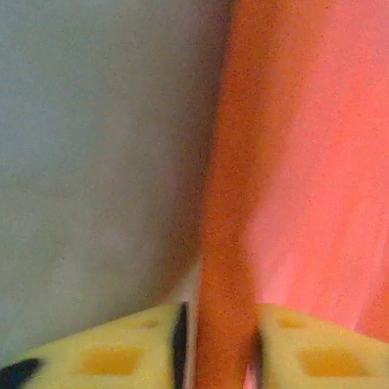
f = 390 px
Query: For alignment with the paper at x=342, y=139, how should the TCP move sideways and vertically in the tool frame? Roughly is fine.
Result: right 5 centimeters, up 2 centimeters
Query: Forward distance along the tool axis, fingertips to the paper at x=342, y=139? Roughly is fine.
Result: 6 centimeters
